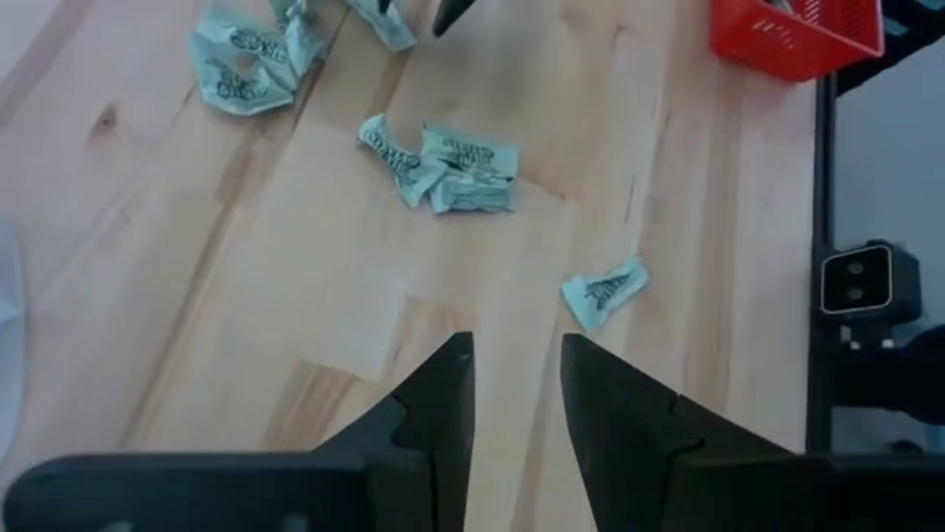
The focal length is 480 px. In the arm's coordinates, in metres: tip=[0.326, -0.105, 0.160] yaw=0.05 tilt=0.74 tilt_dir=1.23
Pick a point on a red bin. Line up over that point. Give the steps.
Red bin: pixel (802, 43)
Spot straight below the gripper: (400, 398)
Gap right in the image ≈ 0.269 m
Gap up in the image ≈ 0.250 m
Image right, in the arm's axes = (cos(yaw), sin(yaw)) = (cos(0.05), sin(0.05)) = (0.999, 0.050)
Image up, in the arm's axes = (-sin(yaw), cos(yaw)) = (-0.050, 0.999)
Move = gap right × image right + gap up × image up = 0.269 × (0.999, 0.050) + 0.250 × (-0.050, 0.999) = (0.256, 0.263) m
Target = tip + move = (0.326, -0.105) + (0.256, 0.263) = (0.582, 0.158) m
Distance to move = √(0.256² + 0.263²) = 0.367 m
Lined up before moving (within 0.02 m)? 0.367 ≥ 0.02, so no
